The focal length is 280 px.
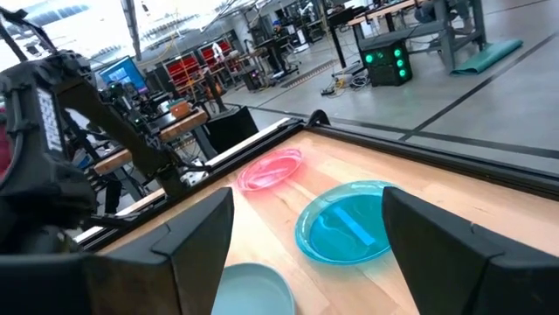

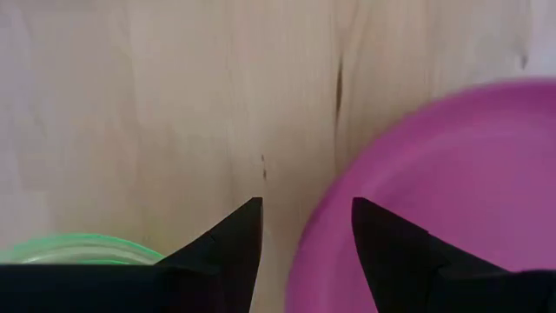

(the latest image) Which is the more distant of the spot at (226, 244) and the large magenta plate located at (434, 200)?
The large magenta plate located at (434, 200).
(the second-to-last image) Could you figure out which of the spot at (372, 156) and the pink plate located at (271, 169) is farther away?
The pink plate located at (271, 169).
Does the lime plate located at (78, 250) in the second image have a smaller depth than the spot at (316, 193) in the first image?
Yes.
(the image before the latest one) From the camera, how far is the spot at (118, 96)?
About 53.6 cm.
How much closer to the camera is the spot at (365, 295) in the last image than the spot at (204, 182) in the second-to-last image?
55.6 cm.
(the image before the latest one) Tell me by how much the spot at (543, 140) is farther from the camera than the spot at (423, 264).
About 150.2 cm.
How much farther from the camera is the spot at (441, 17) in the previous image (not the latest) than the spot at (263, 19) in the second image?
279.7 cm.
